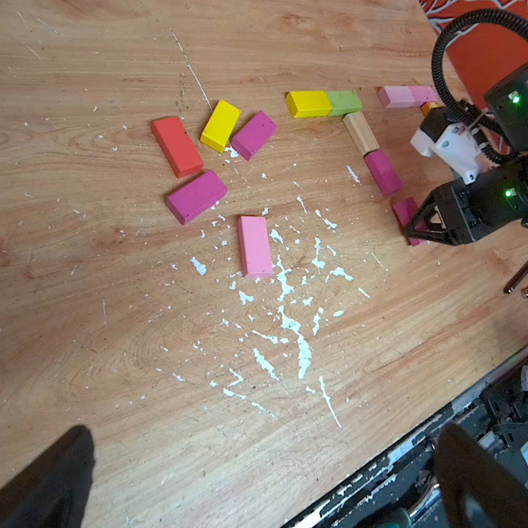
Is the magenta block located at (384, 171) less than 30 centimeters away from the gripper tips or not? No.
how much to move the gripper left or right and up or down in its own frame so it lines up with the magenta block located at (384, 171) 16.7 centimeters to the right; 3.9 centimeters down.
